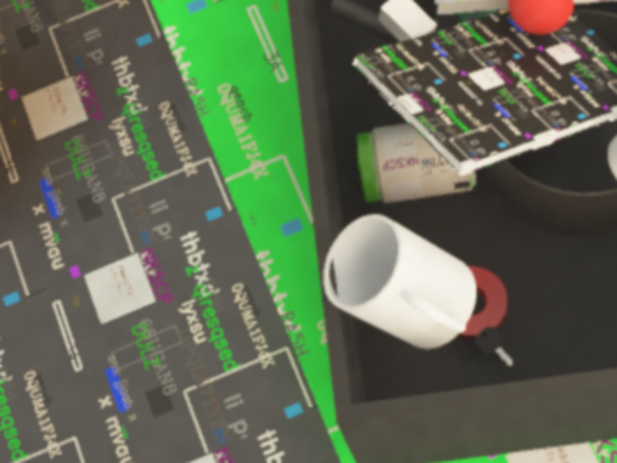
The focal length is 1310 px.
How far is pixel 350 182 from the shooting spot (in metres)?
1.391

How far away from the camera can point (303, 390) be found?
84.14 inches

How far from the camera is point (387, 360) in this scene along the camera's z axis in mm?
1315

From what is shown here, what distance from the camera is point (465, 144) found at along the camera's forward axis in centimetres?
112.8

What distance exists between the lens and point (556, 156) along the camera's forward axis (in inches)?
53.81

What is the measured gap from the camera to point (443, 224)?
136.0 cm

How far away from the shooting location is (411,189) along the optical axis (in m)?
1.324

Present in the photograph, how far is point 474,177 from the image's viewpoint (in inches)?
52.11

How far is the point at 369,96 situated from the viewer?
142.4cm
